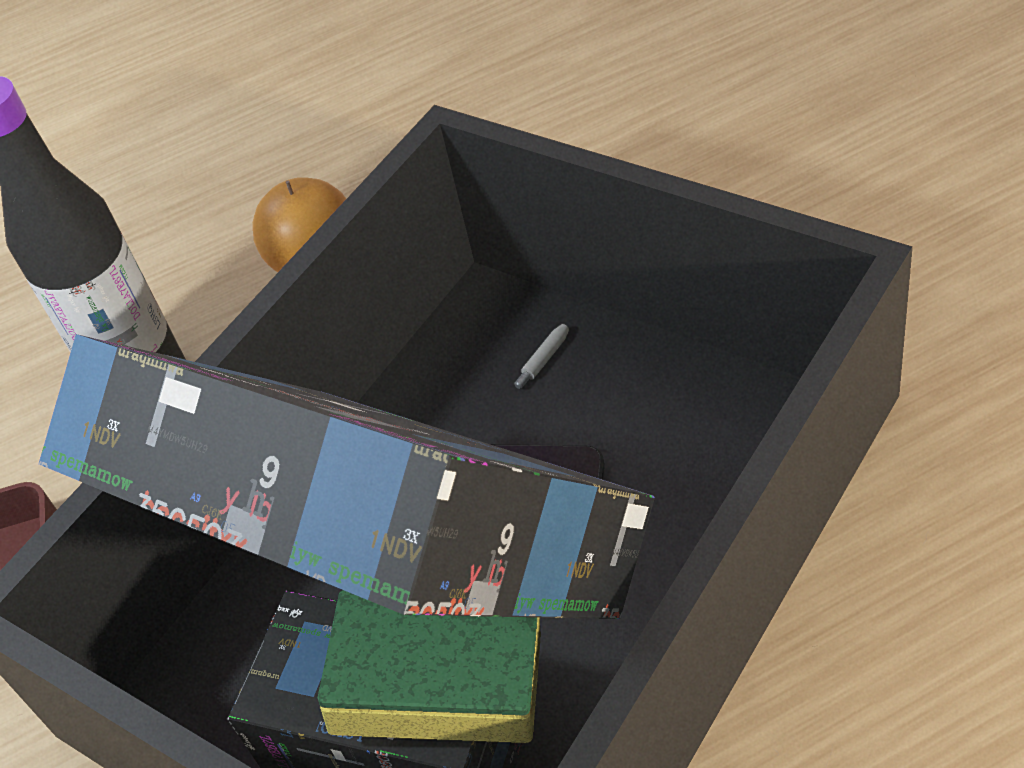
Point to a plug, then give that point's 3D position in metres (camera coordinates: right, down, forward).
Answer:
(542, 355), at (0.018, -0.017, 0.842)

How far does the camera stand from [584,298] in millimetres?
875

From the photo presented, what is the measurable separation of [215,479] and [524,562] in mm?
124

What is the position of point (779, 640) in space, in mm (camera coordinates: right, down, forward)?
(136, 130, 709)

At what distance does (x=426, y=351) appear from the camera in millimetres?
870

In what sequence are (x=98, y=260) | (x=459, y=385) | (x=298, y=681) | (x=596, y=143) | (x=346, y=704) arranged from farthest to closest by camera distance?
(x=596, y=143), (x=459, y=385), (x=98, y=260), (x=298, y=681), (x=346, y=704)

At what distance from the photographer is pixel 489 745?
636mm

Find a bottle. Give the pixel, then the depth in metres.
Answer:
(71, 244), 0.773 metres

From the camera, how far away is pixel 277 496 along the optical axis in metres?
0.52

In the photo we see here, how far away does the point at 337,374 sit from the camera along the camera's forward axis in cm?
82.4

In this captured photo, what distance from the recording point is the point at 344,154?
1.01 m

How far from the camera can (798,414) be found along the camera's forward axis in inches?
25.53

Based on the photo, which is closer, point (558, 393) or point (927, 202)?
point (558, 393)

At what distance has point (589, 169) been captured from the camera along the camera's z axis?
0.78 meters

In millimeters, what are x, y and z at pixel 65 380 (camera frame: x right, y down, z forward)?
(-189, -1, 591)

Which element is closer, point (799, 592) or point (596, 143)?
point (799, 592)

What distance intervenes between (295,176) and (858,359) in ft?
1.56

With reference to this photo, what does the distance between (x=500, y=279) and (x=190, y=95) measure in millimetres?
345

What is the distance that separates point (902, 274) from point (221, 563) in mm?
404
